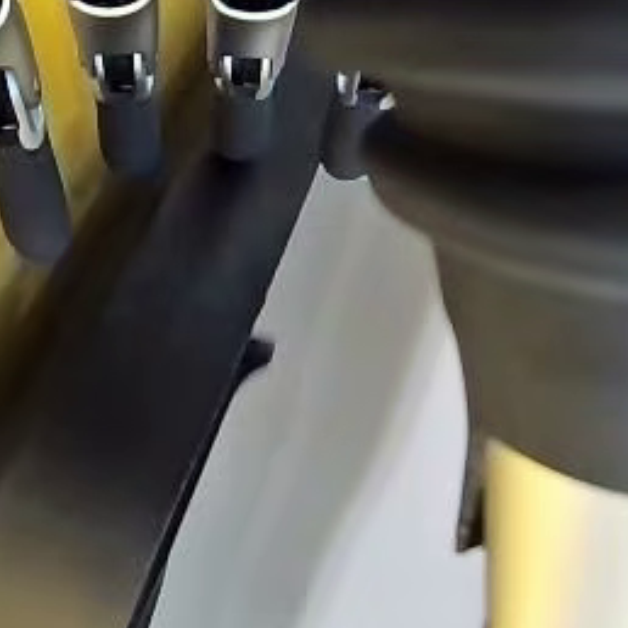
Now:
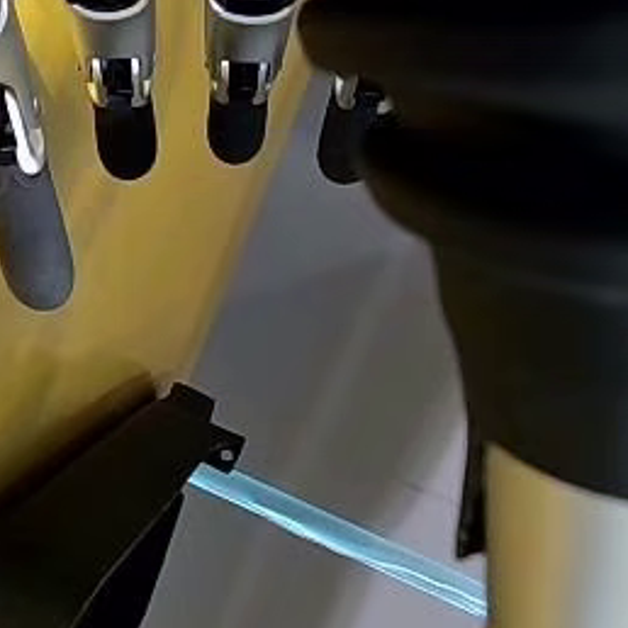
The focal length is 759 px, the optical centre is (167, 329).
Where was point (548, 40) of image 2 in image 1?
on the gripper
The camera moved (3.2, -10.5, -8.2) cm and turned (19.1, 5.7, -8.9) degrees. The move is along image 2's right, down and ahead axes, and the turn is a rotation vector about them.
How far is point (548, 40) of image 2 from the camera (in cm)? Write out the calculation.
Same point in image 1: it moves with the camera, so can't triangulate
Depth by eye ≈ 4.5 cm
